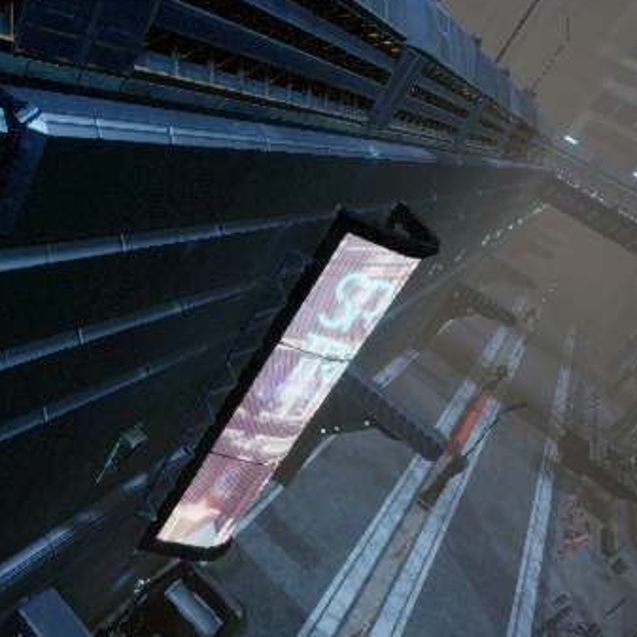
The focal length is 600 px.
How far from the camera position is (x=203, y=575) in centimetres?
1399

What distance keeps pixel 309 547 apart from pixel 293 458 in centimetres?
265

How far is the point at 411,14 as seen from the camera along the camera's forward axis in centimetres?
859

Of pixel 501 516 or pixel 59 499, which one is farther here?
pixel 501 516

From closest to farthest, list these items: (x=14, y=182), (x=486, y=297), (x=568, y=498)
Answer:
(x=14, y=182) → (x=568, y=498) → (x=486, y=297)

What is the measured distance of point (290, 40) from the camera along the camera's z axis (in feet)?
19.2

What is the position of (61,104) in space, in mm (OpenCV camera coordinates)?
(-1541, -1282, 3333)

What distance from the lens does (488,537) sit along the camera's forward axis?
25.2 m

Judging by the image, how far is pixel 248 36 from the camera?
4840 mm

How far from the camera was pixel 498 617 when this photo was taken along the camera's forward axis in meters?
21.7

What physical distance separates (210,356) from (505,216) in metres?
28.6

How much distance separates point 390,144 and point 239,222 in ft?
14.7

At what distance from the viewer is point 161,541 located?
400 inches

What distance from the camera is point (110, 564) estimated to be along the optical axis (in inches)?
421

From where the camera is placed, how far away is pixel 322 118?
23.5 feet

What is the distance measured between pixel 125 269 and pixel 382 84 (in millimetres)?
5095

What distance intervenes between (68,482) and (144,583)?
299 inches

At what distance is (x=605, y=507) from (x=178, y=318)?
32.0 metres

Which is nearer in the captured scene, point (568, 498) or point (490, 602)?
point (490, 602)

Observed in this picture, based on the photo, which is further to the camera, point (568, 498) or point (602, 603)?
point (568, 498)

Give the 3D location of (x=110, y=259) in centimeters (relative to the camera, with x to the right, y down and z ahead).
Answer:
(-160, -45, 444)

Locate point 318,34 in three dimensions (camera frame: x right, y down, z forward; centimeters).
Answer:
(-1, -282, 581)

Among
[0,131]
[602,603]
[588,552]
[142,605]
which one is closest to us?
[0,131]
